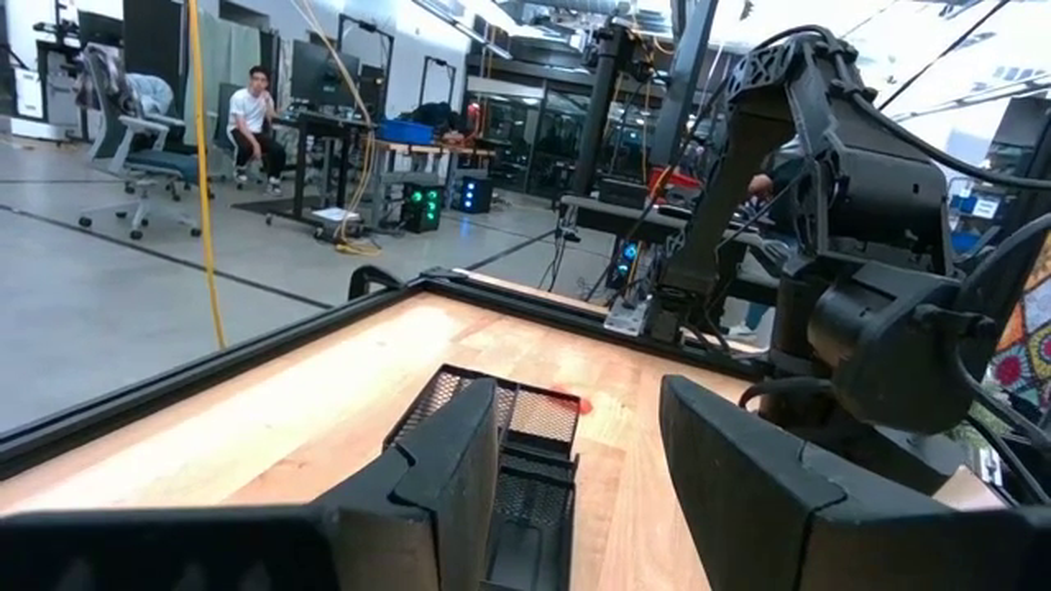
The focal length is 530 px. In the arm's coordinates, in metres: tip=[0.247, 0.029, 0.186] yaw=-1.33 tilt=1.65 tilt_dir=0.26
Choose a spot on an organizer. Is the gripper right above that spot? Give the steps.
Organizer: pixel (537, 412)
Going straight down, the gripper lands: below the picture
Gap right in the picture ≈ 0.030 m
Gap up in the picture ≈ 0.318 m
Picture right, in the arm's axes = (cos(yaw), sin(yaw)) = (cos(-1.33), sin(-1.33)) = (0.238, -0.971)
Picture up, in the arm's axes = (-sin(yaw), cos(yaw)) = (0.971, 0.238)
Move = gap right × picture right + gap up × picture up = 0.030 × (0.238, -0.971) + 0.318 × (0.971, 0.238) = (0.316, 0.047) m
Goal = tip + move = (0.247, 0.029) + (0.316, 0.047) = (0.563, 0.076) m
Distance to move = √(0.316² + 0.047²) = 0.319 m
Lined up (within 0.02 m)? 0.319 ≥ 0.02, so no
